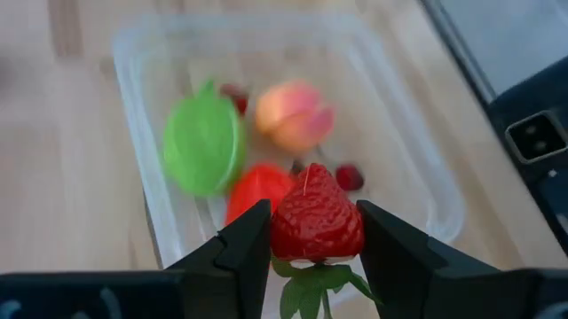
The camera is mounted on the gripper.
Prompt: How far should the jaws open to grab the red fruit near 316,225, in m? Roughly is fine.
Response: 0.03 metres

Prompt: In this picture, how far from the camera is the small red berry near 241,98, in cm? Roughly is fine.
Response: 22 centimetres

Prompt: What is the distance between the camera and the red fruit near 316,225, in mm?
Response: 88 millimetres

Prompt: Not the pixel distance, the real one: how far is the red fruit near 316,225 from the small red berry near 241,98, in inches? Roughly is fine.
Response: 6 inches

